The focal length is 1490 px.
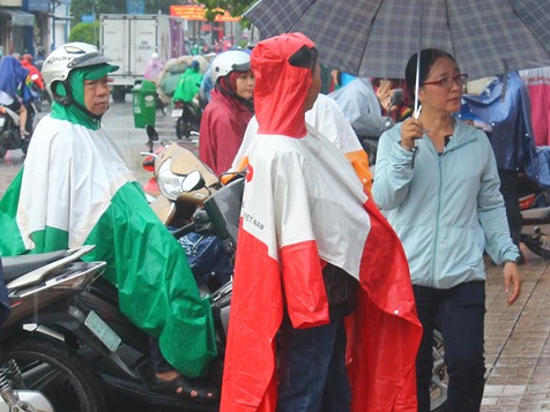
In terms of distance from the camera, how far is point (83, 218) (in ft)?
20.8

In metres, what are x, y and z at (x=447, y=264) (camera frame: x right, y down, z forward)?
(0.67, 0.23, 5.80)

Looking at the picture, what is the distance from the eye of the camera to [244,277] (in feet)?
16.9

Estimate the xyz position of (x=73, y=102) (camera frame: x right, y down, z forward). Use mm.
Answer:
(-863, -445, 6456)

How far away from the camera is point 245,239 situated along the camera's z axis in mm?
5181

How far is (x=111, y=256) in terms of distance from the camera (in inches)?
253

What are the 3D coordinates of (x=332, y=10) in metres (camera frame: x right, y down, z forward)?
(0.25, -0.84, 6.41)

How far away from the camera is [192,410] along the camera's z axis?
6.30 meters

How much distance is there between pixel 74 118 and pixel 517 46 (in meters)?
1.91

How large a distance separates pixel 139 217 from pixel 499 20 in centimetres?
173

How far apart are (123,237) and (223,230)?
1.90 feet

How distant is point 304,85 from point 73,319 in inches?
66.7

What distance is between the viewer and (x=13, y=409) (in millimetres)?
6023

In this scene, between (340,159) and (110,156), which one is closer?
(340,159)

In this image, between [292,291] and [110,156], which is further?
[110,156]

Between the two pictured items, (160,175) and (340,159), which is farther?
(160,175)

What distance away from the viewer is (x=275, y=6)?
21.3ft

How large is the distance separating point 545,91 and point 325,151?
914 centimetres

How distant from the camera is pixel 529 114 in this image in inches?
432

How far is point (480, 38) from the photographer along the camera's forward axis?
619cm

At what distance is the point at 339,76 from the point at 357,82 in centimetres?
295
